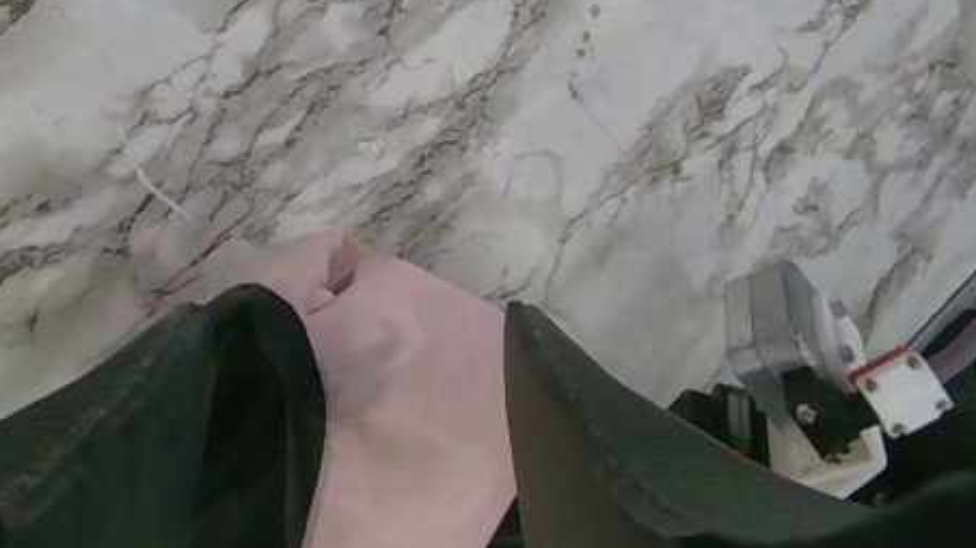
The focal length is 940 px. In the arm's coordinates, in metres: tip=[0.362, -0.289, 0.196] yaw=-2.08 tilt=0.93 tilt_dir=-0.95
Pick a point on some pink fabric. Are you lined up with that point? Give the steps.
Pink fabric: pixel (415, 480)
Where the gripper would land if lowered straight down: (95, 234)
Gap right in the image ≈ 0.054 m
Gap up in the image ≈ -0.057 m
Image right, in the arm's axes = (cos(yaw), sin(yaw)) = (cos(-2.08), sin(-2.08)) = (-0.487, -0.873)
Image up, in the arm's axes = (-sin(yaw), cos(yaw)) = (0.873, -0.487)
Move = gap right · image right + gap up · image up = 0.054 · (-0.487, -0.873) + (-0.057) · (0.873, -0.487) = (-0.076, -0.019) m
Target = tip + move = (0.362, -0.289) + (-0.076, -0.019) = (0.286, -0.308) m
Distance to move = √((-0.076)² + (-0.019)²) = 0.078 m
Lined up (within 0.02 m)? 0.078 ≥ 0.02, so no
